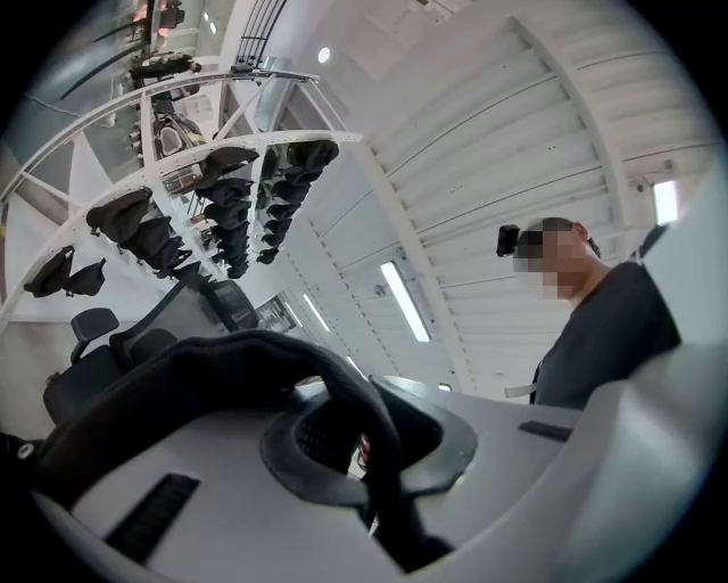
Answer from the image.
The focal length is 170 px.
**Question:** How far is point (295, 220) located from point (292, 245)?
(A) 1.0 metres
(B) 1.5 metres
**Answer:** A

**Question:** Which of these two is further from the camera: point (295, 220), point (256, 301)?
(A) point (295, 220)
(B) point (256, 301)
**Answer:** B

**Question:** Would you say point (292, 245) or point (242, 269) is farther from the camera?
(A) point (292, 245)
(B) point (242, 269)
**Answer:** A

